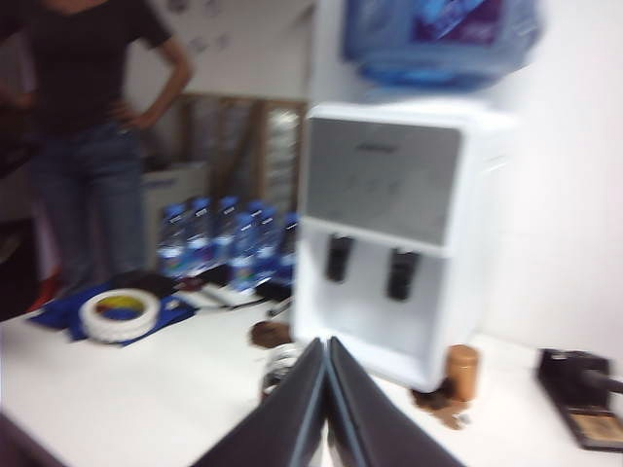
Prompt: In terms of distance to the camera, which is greater: the dispenser seen at (389, 186) or the person seen at (89, 127)?
Response: The person.

Prompt: Find the difference in distance from the camera, pixel (582, 165) versus pixel (176, 407). Roughly is fine. Don't use digits.
Response: Thirteen centimetres.

Prompt: Distance from camera: which is greater, the baffle seen at (340, 257) or pixel (183, 195)?
Response: Pixel (183, 195).

Prompt: How far does the baffle seen at (340, 257) sit from the dispenser seen at (389, 186)? Roughly is fine. Don't use digits.
Response: Fifteen centimetres.

Prompt: If I'm looking through this camera, how far away is pixel (453, 26)? Roughly is fine. Don't use digits.
Response: Fifty-five centimetres.

